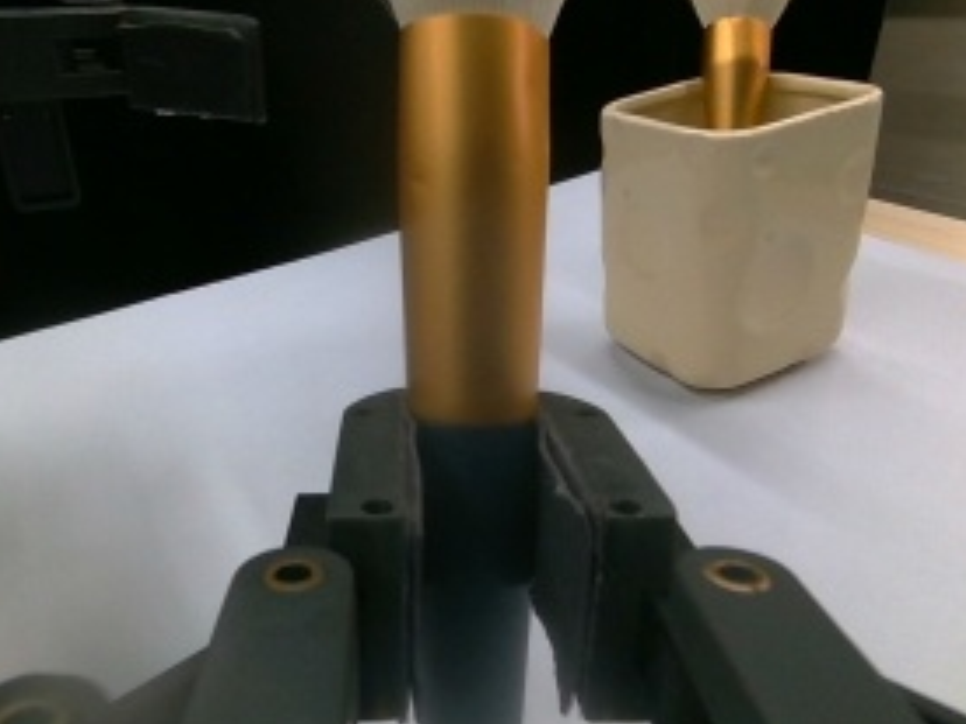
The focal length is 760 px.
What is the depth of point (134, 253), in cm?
81.0
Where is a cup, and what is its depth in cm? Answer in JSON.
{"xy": [733, 204], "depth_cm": 26.7}
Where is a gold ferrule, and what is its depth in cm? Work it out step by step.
Pixel: (470, 85)
Edges: (400, 220), (544, 220)
Size in pixels = 544 - 400 = 144 px
Actual size: about 1.4 cm
Depth = focal length * actual size / size in pixels = 760 * 1.4 / 144 = 7.4 cm
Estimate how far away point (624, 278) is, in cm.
32.6
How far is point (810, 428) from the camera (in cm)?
28.7
